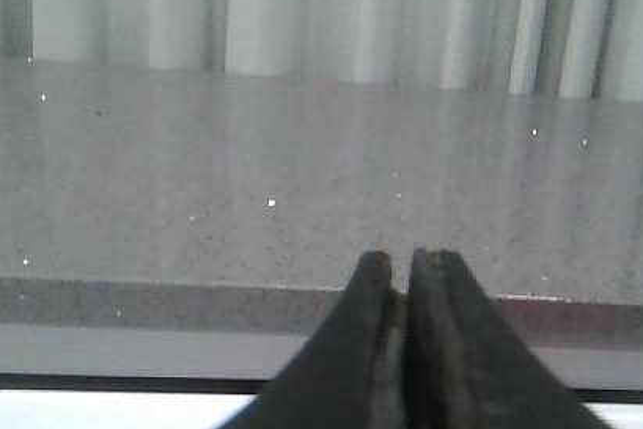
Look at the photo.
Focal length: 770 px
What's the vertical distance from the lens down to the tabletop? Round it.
39 centimetres
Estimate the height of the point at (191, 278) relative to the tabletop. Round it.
10 centimetres
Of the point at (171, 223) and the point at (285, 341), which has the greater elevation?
The point at (171, 223)
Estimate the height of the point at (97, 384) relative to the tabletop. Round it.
0 centimetres
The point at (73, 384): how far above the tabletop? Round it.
0 centimetres
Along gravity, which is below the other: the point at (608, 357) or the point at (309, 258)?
The point at (608, 357)
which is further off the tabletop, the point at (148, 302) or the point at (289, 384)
The point at (289, 384)
